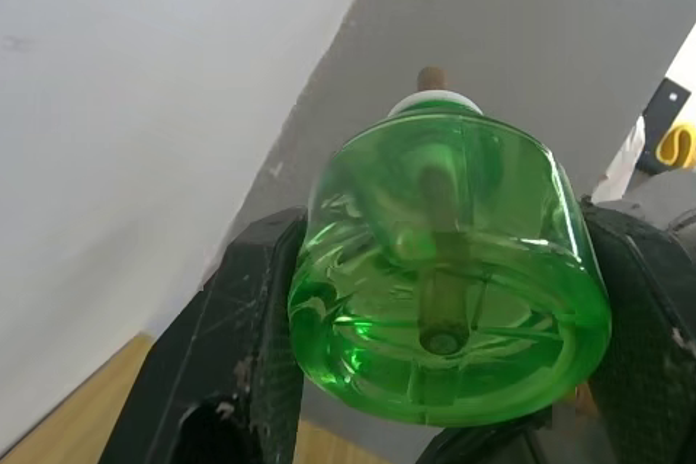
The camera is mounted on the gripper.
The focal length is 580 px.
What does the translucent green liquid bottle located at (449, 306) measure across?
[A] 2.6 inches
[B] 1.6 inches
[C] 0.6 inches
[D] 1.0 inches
B

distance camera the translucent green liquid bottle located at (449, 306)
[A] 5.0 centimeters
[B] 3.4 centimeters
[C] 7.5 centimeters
C

